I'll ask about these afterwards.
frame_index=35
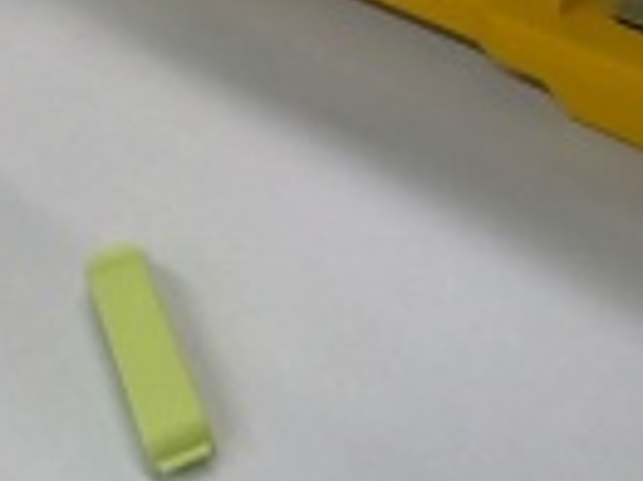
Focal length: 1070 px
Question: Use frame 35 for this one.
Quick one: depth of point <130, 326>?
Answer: 228 mm

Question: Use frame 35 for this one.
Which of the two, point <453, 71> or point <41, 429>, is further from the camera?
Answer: point <453, 71>

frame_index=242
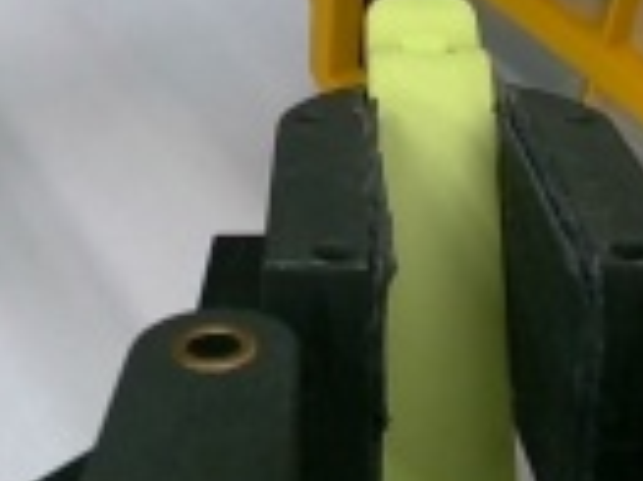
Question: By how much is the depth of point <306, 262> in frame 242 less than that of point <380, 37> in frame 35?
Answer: 238 mm

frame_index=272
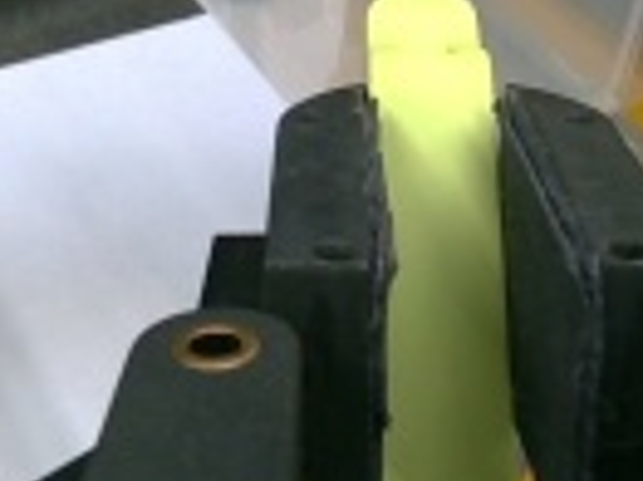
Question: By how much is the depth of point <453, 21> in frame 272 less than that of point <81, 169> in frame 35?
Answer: 183 mm

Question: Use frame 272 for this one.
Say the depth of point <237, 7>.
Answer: 257 mm

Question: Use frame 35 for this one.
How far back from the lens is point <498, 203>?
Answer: 256 mm

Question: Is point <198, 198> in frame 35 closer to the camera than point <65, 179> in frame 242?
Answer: yes

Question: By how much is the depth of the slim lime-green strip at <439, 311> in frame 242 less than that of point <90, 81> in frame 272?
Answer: 493 mm

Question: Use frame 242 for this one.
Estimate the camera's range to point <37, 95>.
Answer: 451 mm

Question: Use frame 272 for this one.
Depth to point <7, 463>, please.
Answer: 420 mm

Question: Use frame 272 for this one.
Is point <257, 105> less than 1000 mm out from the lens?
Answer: yes

